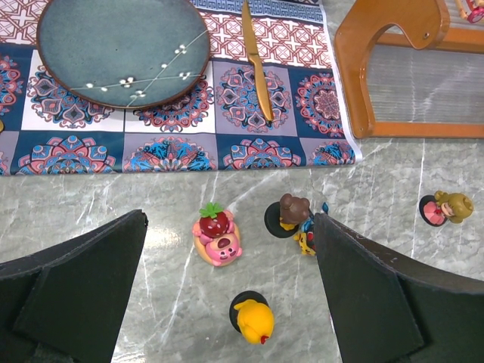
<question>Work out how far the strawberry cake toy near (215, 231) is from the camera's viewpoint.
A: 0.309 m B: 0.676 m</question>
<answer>A</answer>
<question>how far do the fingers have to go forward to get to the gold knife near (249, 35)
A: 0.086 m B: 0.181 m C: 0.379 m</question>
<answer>C</answer>
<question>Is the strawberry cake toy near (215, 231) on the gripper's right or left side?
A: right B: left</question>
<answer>B</answer>
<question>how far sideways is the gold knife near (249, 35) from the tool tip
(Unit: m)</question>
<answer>0.015 m to the right</answer>
